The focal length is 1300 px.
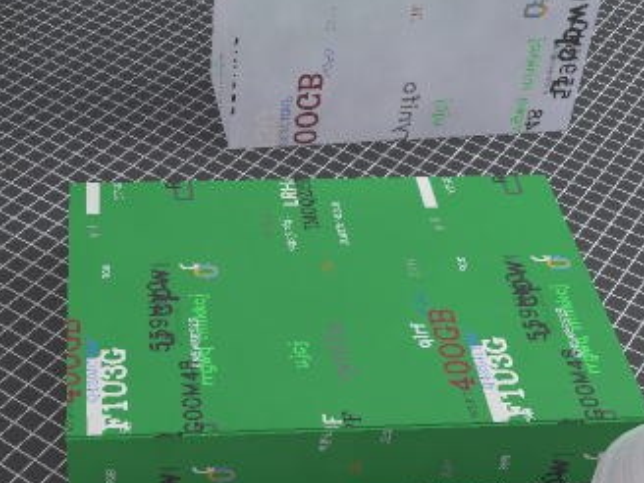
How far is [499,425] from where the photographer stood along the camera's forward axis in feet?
1.479

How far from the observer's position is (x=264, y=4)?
565 mm

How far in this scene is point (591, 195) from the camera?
0.610 metres

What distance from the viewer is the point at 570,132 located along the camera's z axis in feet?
2.126

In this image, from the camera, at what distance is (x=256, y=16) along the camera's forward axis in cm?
56.8
